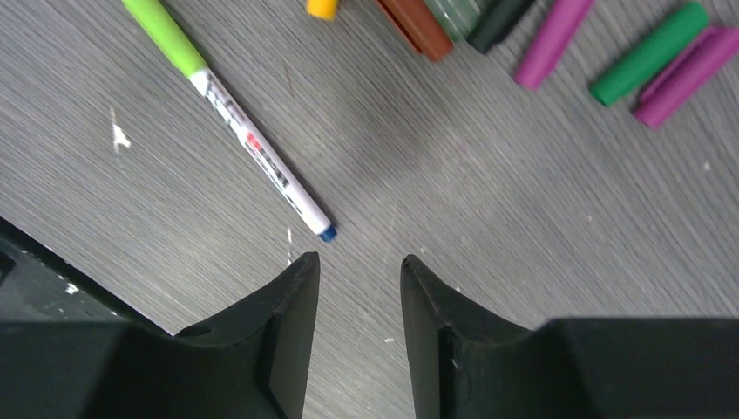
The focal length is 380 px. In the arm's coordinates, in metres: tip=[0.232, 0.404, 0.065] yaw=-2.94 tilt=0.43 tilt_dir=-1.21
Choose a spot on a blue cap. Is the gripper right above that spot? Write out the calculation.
Blue cap: at (327, 236)
Where the gripper would land: (366, 206)
Gap right in the picture ≈ -0.020 m
Gap up in the picture ≈ -0.013 m
Picture right, in the arm's axes = (cos(yaw), sin(yaw)) = (cos(-2.94), sin(-2.94)) = (-0.980, -0.200)
Picture up, in the arm's axes = (-sin(yaw), cos(yaw)) = (0.200, -0.980)
Move = gap right × picture right + gap up × picture up = -0.020 × (-0.980, -0.200) + (-0.013) × (0.200, -0.980) = (0.017, 0.017) m
Goal = tip + move = (0.232, 0.404) + (0.017, 0.017) = (0.249, 0.421) m
Distance to move = √(0.017² + 0.017²) = 0.024 m
Lined up (within 0.02 m)? 0.024 ≥ 0.02, so no
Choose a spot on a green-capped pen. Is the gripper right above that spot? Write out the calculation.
Green-capped pen: at (175, 52)
Where the gripper would land: (366, 206)
Gap right in the picture ≈ -0.080 m
Gap up in the picture ≈ 0.074 m
Picture right, in the arm's axes = (cos(yaw), sin(yaw)) = (cos(-2.94), sin(-2.94)) = (-0.980, -0.200)
Picture up, in the arm's axes = (-sin(yaw), cos(yaw)) = (0.200, -0.980)
Move = gap right × picture right + gap up × picture up = -0.080 × (-0.980, -0.200) + 0.074 × (0.200, -0.980) = (0.093, -0.057) m
Goal = tip + move = (0.232, 0.404) + (0.093, -0.057) = (0.325, 0.347) m
Distance to move = √(0.093² + (-0.057)²) = 0.109 m
Lined up (within 0.02 m)? 0.109 ≥ 0.02, so no
